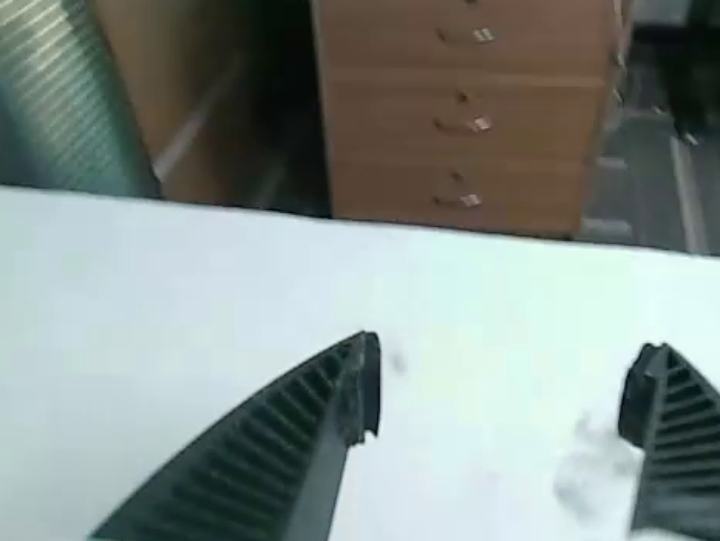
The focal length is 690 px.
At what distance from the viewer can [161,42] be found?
65.12 inches

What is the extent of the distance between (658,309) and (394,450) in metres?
0.230

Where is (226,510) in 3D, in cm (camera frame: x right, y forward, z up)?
(-1.7, 9.2, -3.1)

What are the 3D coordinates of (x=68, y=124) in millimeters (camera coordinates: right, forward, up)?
(-550, 1377, 278)

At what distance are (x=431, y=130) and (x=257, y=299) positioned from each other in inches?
47.06

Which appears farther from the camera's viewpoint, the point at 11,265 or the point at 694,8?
the point at 694,8

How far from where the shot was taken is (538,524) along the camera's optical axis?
402mm

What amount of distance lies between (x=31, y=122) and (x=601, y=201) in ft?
4.971

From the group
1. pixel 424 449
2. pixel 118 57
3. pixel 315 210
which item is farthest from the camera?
pixel 315 210

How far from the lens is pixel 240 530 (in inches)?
3.51

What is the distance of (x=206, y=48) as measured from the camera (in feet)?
6.163

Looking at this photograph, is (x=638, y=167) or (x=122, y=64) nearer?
(x=122, y=64)

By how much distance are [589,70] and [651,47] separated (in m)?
1.479

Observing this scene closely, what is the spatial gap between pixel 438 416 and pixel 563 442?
0.269 ft

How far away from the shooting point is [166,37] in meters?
1.667

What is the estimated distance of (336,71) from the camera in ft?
5.228

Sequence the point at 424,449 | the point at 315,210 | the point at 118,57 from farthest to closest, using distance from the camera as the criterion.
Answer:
the point at 315,210 > the point at 118,57 > the point at 424,449

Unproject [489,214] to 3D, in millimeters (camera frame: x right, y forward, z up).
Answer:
(340, 1814, 149)

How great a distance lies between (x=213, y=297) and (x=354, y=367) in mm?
443

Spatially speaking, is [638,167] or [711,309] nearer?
[711,309]

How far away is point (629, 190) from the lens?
6.836 feet

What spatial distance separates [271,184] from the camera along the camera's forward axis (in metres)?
2.188

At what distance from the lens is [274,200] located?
213.1 cm
